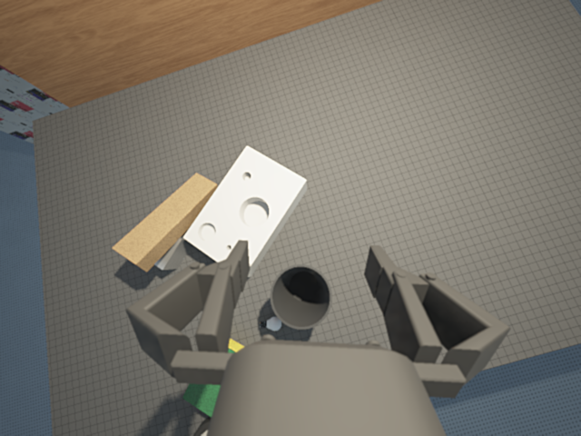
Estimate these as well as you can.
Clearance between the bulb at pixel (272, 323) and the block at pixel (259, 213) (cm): 7.9
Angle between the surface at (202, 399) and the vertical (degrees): 90
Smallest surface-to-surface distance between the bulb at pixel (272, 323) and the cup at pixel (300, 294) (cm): 3.9
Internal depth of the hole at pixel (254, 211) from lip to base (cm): 2.9
